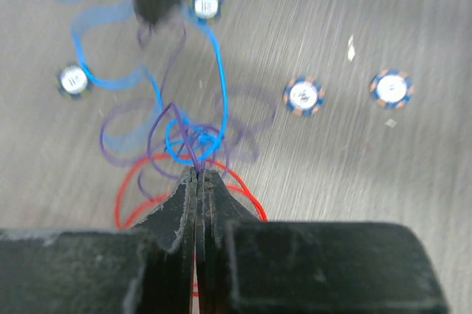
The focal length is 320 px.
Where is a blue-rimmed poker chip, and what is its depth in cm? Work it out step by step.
Location: (391, 89)
Opposite edges: (380, 73), (404, 104)
Size in pixels = √((404 - 380)² + (104 - 73)²) = 39 px
Actual size ≈ 4.0 cm
Distance = focal length × actual size / size in pixels = 320 × 4.0 / 39 = 32.8 cm
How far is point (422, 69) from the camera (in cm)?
33.4
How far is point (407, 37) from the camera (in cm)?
34.5
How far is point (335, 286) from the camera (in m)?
0.031
